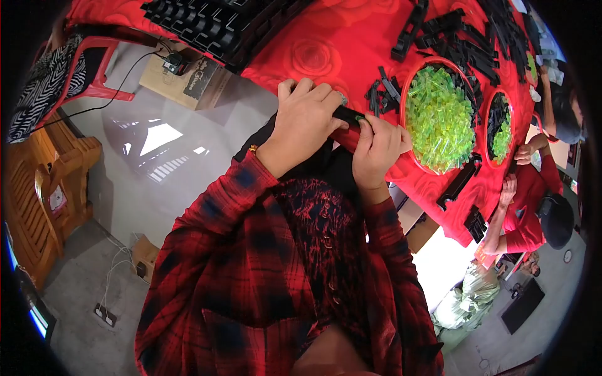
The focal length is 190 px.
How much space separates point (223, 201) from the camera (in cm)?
26.3

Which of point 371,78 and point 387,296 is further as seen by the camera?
point 371,78

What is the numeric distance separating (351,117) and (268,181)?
0.179 meters

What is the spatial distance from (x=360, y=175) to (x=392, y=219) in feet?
0.361

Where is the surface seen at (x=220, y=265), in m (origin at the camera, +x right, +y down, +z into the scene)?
(-0.088, 0.089, 0.192)

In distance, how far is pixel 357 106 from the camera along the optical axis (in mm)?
309

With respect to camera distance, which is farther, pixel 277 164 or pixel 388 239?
pixel 388 239

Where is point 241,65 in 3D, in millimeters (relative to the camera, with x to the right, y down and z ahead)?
(-88, -187, 243)

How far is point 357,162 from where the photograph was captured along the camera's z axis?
305 millimetres

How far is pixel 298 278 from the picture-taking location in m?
0.183

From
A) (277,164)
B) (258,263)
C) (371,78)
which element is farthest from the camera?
(371,78)

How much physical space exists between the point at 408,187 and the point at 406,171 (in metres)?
0.050

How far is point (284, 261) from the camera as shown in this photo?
0.195 metres

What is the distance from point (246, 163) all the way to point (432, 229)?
1173mm

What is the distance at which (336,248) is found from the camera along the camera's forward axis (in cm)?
26.5

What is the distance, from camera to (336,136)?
356 millimetres

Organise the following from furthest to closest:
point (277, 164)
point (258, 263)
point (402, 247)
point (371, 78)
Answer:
point (402, 247) → point (371, 78) → point (277, 164) → point (258, 263)

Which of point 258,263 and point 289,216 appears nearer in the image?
point 258,263

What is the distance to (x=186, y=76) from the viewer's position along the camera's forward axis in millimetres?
516

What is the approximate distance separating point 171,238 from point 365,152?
0.325 meters

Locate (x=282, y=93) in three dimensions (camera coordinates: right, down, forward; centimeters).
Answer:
(-2.4, -13.4, 25.5)

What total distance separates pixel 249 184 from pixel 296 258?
4.76 inches

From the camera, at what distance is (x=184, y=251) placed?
0.677ft
